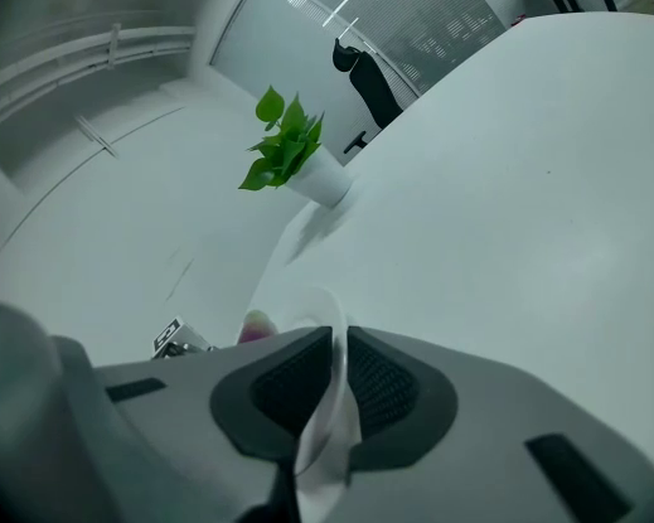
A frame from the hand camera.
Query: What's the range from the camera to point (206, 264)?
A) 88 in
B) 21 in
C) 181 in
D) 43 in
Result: D
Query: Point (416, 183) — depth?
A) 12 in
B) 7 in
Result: B
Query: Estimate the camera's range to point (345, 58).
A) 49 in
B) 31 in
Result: B
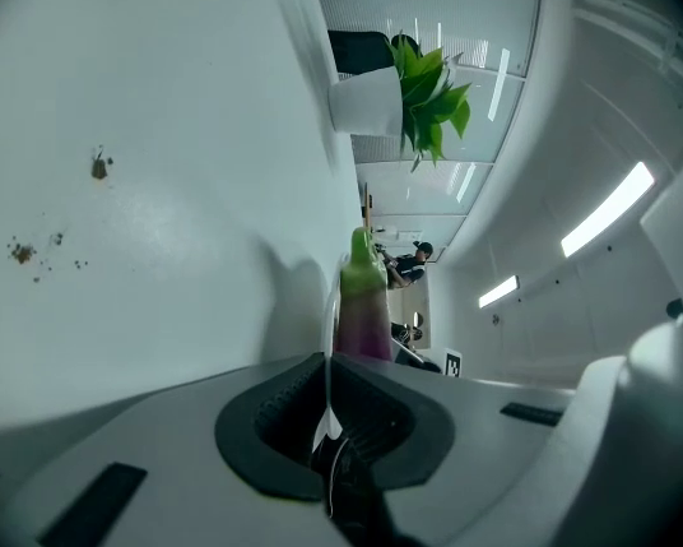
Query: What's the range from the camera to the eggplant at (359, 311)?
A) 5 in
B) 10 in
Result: A
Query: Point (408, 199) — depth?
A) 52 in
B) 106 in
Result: B
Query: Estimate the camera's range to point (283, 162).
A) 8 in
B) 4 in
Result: B
